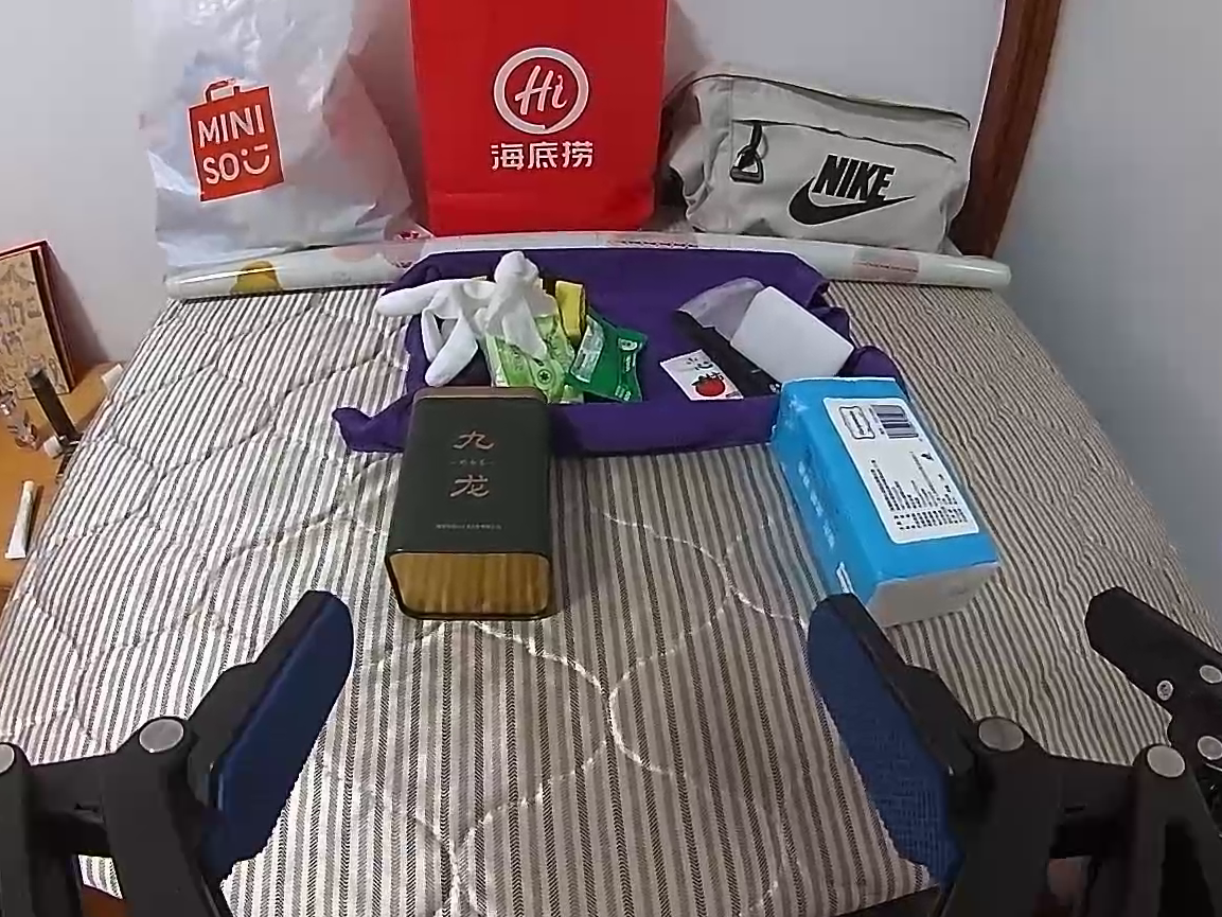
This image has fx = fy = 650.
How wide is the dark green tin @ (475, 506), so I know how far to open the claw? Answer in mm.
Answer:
I'd say 79 millimeters.
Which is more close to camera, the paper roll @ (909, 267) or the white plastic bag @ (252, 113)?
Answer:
The white plastic bag.
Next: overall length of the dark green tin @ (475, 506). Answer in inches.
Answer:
About 5.2 inches, I think.
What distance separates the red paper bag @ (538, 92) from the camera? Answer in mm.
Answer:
Roughly 533 millimeters.
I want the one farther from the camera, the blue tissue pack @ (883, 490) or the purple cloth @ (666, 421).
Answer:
The purple cloth, I'd say.
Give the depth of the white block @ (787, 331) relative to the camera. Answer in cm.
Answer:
Somewhere near 45.2 centimeters.
